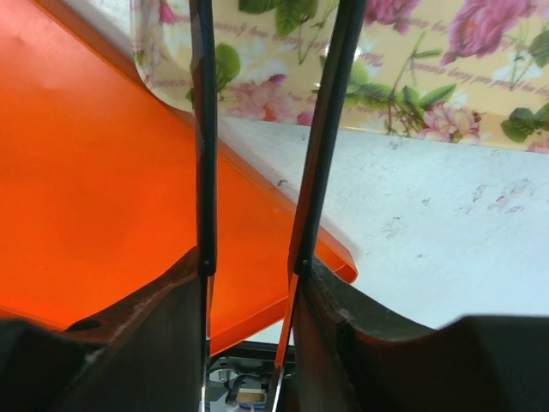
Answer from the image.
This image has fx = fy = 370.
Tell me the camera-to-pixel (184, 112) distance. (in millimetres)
161
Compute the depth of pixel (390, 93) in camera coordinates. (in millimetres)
174
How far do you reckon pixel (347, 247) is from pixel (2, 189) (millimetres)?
206
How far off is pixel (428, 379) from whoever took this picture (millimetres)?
40
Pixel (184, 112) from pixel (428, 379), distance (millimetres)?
146
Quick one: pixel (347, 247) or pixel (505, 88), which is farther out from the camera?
pixel (347, 247)
